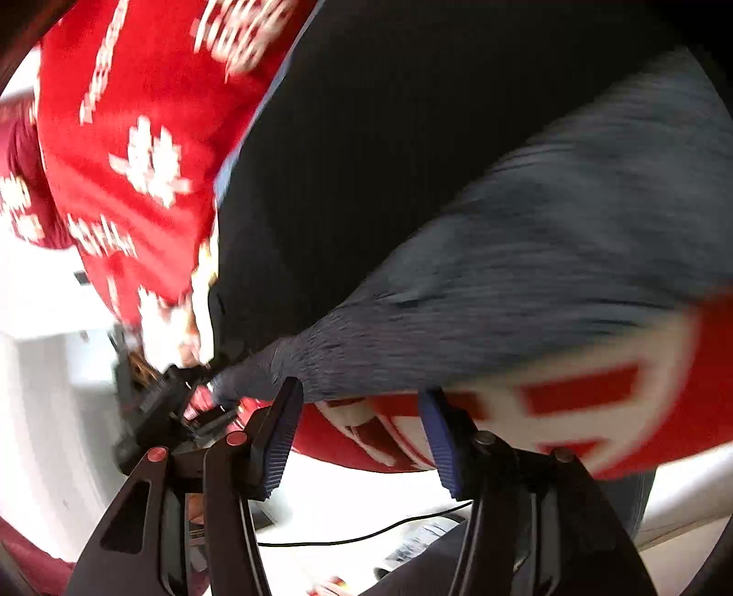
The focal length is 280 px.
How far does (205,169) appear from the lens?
43.3 cm

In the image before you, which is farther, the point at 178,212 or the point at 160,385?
the point at 178,212

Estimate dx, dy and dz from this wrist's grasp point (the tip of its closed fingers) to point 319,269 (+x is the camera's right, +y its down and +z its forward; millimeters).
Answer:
(-27, -63, 49)

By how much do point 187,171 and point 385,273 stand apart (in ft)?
1.72

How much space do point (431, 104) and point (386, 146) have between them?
0.03m

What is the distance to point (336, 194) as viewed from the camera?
156 millimetres

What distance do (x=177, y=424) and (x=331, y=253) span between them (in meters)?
0.20

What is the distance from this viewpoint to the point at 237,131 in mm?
382

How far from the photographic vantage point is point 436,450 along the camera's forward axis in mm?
86

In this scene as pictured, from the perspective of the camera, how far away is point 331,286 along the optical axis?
0.566 ft

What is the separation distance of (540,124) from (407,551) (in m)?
0.90

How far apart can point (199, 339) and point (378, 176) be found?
1.01 meters

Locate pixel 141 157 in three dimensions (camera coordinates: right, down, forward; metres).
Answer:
(-0.427, -0.300, 0.360)

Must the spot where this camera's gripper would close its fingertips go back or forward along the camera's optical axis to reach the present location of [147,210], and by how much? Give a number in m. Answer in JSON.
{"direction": "forward", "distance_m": 0.367}

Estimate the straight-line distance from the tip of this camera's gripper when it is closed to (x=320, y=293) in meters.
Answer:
0.08

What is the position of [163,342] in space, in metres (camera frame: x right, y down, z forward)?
(-0.807, 0.126, 0.945)

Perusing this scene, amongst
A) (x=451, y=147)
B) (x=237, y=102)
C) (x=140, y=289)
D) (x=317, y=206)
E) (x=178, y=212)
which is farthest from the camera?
(x=140, y=289)

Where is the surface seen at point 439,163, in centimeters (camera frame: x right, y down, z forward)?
(3.3, -6.2, 10.4)

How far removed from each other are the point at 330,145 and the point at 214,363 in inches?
8.17

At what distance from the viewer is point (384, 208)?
132 mm

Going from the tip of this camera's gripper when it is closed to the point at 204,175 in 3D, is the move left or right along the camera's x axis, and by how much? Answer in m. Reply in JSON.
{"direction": "left", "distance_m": 0.307}

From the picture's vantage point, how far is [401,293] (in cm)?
11.3

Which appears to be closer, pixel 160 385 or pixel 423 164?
pixel 423 164

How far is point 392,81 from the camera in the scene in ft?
0.36

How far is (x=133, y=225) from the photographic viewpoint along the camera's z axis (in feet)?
1.76

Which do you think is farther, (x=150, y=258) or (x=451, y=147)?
(x=150, y=258)

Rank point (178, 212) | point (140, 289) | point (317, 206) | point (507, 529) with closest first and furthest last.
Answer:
point (507, 529) < point (317, 206) < point (178, 212) < point (140, 289)
